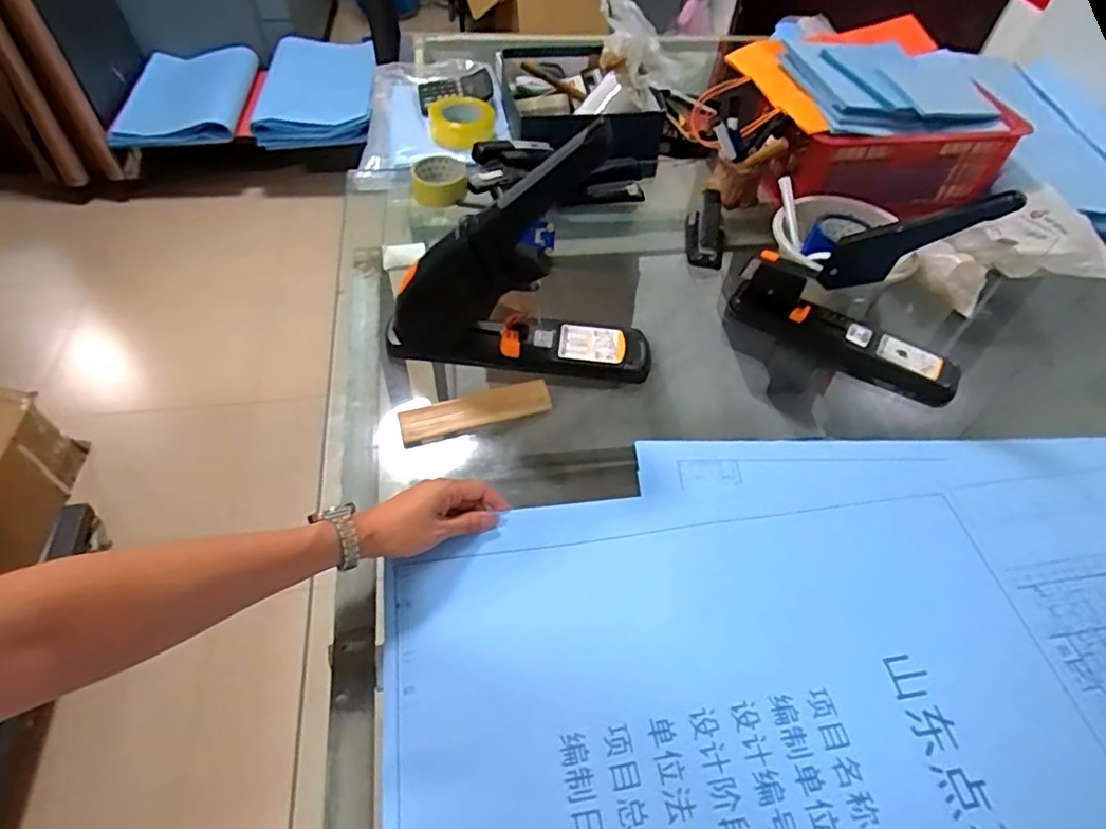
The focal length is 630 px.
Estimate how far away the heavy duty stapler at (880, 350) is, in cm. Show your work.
Endpoints: (728, 299), (959, 384)
True size ≈ 30.1 cm
Size in the image = sqrt((959 - 728)^2 + (384 - 299)^2) = 246 px
Distance = focal length * true size / size in the image = 630 * 30.1 / 246 = 77.1 cm
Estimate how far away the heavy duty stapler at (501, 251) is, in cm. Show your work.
Endpoints: (603, 117), (603, 381)
True size ≈ 29.3 cm
Size in the image = 381 - 117 = 264 px
Distance = focal length * true size / size in the image = 630 * 29.3 / 264 = 69.9 cm
